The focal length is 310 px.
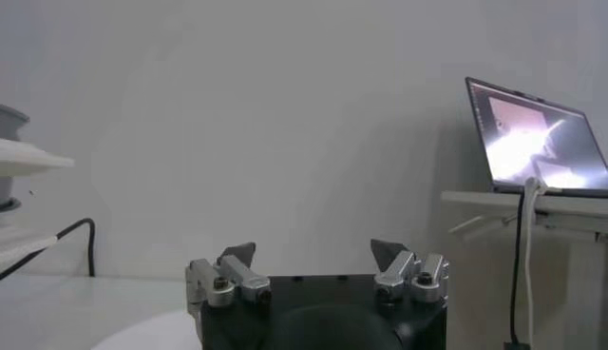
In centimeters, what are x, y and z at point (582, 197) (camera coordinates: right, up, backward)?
(35.1, -2.1, -39.2)

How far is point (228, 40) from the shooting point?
0.56 m

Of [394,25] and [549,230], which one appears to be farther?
[394,25]

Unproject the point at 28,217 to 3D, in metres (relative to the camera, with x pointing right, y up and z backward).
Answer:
(-0.446, -0.059, -0.499)

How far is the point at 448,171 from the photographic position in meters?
0.70

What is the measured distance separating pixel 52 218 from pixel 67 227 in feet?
0.25

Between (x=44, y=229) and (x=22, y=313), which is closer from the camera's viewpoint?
(x=22, y=313)

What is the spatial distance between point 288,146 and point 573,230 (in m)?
0.47

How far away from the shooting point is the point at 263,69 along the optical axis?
0.58m

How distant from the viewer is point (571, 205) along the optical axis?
384mm

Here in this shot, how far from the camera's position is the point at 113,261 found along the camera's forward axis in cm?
53.1

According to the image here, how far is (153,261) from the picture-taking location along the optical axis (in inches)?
21.52

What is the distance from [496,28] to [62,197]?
0.96 m

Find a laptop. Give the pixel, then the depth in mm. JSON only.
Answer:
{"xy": [537, 134], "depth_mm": 652}

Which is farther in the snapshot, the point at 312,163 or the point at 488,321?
the point at 488,321

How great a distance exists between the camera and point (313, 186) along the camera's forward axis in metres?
0.62

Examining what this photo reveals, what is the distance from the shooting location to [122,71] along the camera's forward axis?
52.6cm

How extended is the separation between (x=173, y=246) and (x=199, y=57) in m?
0.34
